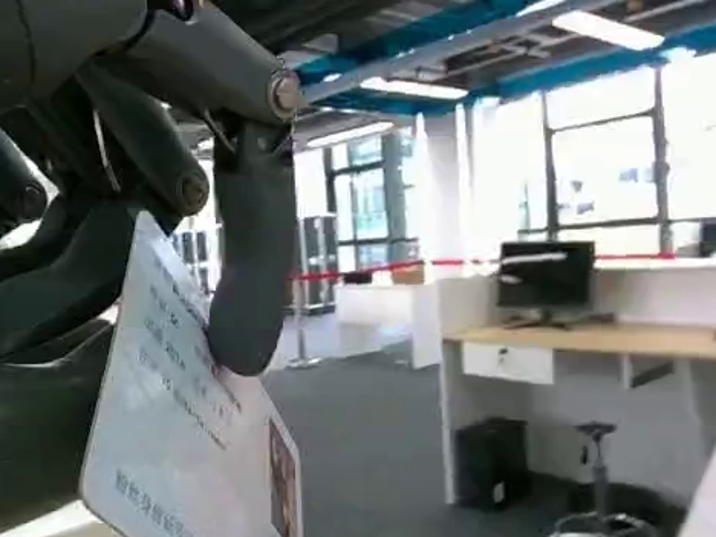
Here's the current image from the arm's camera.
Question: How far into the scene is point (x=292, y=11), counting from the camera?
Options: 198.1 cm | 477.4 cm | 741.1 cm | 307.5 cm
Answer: 477.4 cm

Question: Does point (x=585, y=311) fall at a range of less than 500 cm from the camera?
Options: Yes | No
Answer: Yes

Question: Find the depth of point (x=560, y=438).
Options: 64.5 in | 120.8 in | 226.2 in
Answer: 120.8 in

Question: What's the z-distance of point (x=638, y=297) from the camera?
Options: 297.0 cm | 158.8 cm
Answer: 297.0 cm

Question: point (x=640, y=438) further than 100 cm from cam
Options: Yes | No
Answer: Yes

